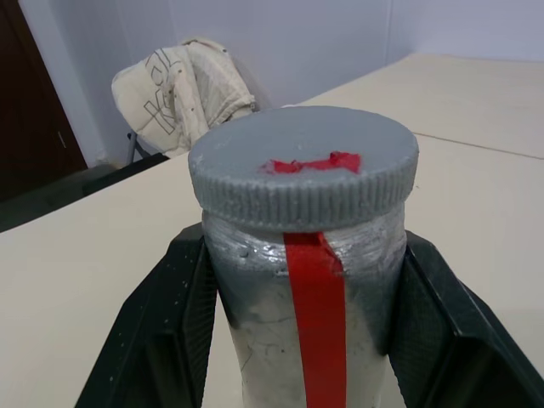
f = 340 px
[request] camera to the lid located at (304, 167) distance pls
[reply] Approximately 2.4 in.
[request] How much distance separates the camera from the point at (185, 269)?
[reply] Approximately 2.7 in.
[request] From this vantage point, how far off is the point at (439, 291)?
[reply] Approximately 2.4 in.
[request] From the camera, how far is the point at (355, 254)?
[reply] Approximately 2.4 in.
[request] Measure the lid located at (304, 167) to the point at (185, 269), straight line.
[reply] Approximately 1.2 in.
